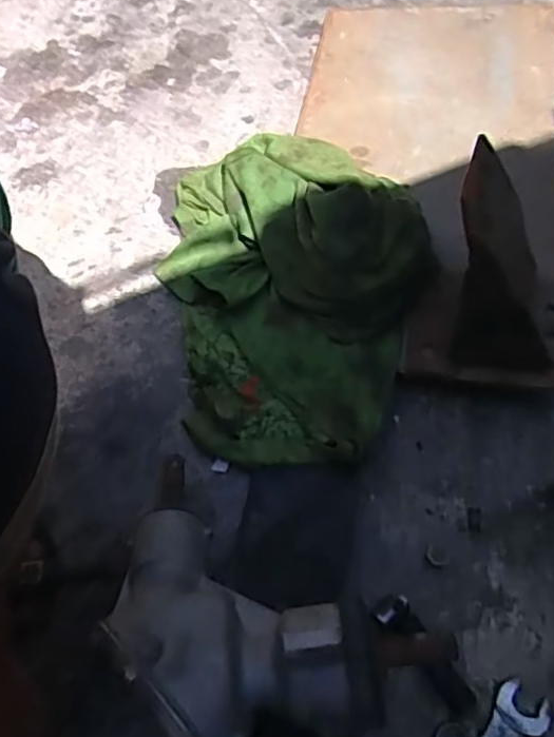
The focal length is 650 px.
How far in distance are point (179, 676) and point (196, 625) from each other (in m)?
0.027

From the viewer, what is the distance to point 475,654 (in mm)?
478

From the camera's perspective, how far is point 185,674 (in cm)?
33.7

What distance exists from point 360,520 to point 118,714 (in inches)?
8.64

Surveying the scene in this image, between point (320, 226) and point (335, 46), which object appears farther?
point (335, 46)

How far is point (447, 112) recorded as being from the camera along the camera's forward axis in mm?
690

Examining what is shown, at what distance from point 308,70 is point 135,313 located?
390 mm

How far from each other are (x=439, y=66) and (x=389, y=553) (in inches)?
21.62

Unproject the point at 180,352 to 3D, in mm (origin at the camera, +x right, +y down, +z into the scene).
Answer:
(-85, -14, 569)

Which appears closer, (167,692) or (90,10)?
(167,692)

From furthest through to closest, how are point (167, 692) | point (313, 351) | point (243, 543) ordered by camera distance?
point (313, 351), point (243, 543), point (167, 692)

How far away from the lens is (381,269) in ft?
1.753

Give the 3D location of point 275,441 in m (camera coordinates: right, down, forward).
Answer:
(-0.002, 0.057, 0.515)

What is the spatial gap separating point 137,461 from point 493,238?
1.034 ft

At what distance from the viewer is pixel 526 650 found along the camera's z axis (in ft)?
1.579

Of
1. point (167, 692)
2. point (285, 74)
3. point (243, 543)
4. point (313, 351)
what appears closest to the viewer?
point (167, 692)

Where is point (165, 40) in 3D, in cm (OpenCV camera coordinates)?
(-13.8, -40.5, 78.0)

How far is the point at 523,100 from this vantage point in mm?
701

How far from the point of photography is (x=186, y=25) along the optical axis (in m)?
0.794

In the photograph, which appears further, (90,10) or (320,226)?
(90,10)

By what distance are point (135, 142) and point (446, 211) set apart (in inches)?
13.29

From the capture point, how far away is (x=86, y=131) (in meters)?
0.703

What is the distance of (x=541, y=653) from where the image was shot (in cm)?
48.0
